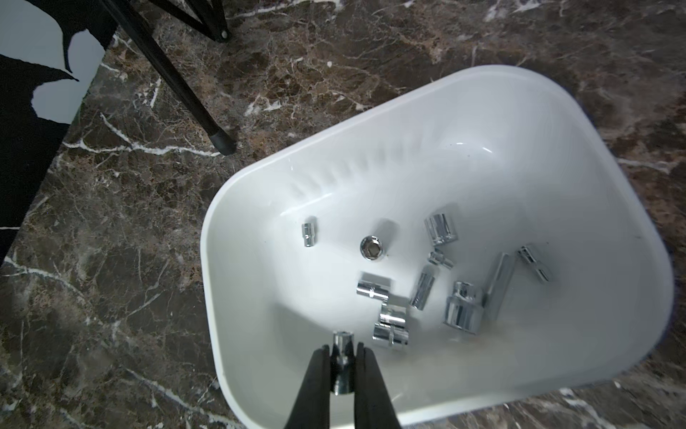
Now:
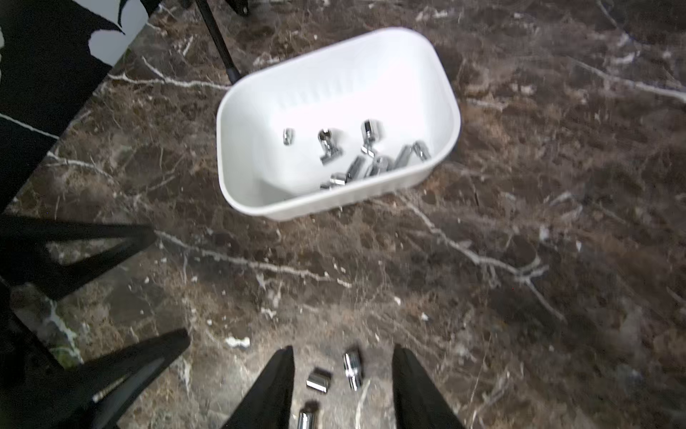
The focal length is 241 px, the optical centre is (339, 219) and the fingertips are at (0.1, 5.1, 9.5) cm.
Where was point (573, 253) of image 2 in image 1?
out of view
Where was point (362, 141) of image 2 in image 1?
[429, 246]
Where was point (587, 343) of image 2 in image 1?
out of view
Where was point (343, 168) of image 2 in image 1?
[403, 289]
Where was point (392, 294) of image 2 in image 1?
out of view
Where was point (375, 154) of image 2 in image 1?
[454, 269]
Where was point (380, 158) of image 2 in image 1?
[465, 288]
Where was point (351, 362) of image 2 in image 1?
out of view
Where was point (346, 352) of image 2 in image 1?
out of view
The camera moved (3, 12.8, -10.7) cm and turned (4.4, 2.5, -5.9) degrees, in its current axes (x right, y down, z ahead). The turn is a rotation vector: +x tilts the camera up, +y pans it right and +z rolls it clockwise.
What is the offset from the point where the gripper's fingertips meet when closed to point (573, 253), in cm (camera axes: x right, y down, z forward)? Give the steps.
In image 1: out of view, so can't triangulate
Depth by eye ≈ 23.5 cm
Right of the camera ≈ 22.9 cm
Down from the camera ≈ 3.0 cm
Offset = (right, down, depth) − fingertips = (22.9, 3.0, 23.5) − (0.1, 5.1, 9.5) = (22.8, -2.1, 14.0) cm
Is that point where the fingertips would close? no
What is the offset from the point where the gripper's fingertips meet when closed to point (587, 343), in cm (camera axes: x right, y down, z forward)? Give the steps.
In image 1: out of view, so can't triangulate
Depth by eye ≈ 21.4 cm
Right of the camera ≈ 22.1 cm
Down from the camera ≈ 10.3 cm
Offset = (right, down, depth) − fingertips = (22.1, 10.3, 21.4) − (0.1, 5.1, 9.5) = (22.0, 5.2, 11.9) cm
Is that point where the fingertips would close? no
